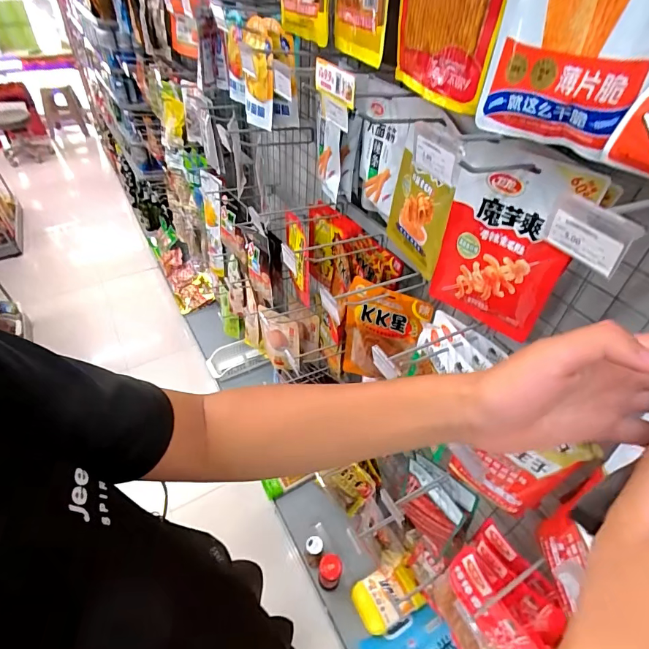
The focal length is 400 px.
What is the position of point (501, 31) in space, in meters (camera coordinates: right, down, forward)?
(0.165, -0.274, 0.379)

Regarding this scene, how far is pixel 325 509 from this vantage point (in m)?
1.379

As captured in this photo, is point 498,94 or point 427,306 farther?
point 427,306

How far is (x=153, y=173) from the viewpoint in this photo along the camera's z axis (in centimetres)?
235.6

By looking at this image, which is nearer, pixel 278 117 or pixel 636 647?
pixel 636 647

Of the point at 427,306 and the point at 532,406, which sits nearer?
the point at 532,406

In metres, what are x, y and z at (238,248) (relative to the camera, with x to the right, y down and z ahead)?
(-0.294, -0.259, 1.387)

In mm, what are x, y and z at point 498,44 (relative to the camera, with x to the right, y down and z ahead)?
(167, -268, 389)

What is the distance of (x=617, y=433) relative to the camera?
281 millimetres

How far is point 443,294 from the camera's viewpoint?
0.668 meters

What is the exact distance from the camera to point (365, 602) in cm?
122.1

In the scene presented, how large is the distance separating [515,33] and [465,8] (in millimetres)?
83

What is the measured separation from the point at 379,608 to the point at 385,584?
6.5cm

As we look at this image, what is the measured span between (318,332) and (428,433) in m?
1.017

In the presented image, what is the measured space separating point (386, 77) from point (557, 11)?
0.429 meters

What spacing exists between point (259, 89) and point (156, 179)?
179.1cm

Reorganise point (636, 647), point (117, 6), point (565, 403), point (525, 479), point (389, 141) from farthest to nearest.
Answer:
point (117, 6) > point (389, 141) > point (525, 479) > point (565, 403) > point (636, 647)

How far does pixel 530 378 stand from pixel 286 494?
1.382 metres

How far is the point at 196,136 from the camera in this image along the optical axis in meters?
1.409

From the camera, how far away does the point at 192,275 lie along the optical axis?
233.1 centimetres

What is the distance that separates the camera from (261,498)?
4.813 feet

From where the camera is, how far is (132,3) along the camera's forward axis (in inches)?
62.22

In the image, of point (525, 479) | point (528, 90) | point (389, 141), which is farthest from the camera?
point (389, 141)
